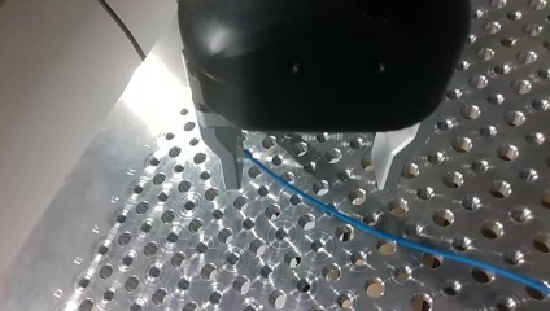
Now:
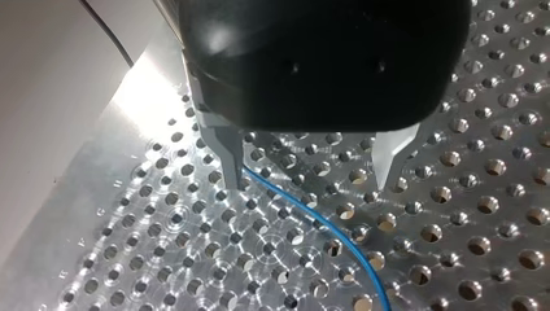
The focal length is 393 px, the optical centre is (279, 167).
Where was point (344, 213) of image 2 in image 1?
[356, 199]
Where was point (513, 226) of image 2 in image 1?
[525, 210]
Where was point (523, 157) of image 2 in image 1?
[536, 142]
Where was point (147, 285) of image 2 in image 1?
[161, 270]
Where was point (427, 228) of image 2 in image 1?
[439, 213]
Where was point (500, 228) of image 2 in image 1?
[512, 213]
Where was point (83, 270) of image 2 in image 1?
[98, 256]
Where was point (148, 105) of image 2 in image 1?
[160, 96]
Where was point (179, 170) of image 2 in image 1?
[192, 158]
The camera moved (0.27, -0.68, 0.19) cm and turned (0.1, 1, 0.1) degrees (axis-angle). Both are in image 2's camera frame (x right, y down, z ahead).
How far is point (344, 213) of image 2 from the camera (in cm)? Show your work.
In image 1: (356, 199)
Lens distortion: small
Corrected for the turn = (356, 199) rotated by (-0.1, -1, -0.1) degrees = (349, 199)
Shift in y = 199 - 213 = -14 px
Pixels from centre = 199 - 167 = 32 px
Depth = (focal length × move down - pixels from centre × move ahead) / shift = (393 × (-0.68) - 32 × 0.19) / (-14) = (-267.24 - 6.08) / (-14) = -273.32 / (-14) = 19.5 cm
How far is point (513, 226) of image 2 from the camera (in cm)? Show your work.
In image 1: (525, 210)
Lens distortion: small
Corrected for the turn = (525, 210) rotated by (-0.1, -1, -0.1) degrees = (516, 210)
Shift in y = 210 - 226 = -16 px
Pixels from centre = 210 - 167 = 43 px
Depth = (focal length × move down - pixels from centre × move ahead) / shift = (393 × (-0.68) - 43 × 0.19) / (-16) = (-267.24 - 8.17) / (-16) = -275.41 / (-16) = 17.2 cm
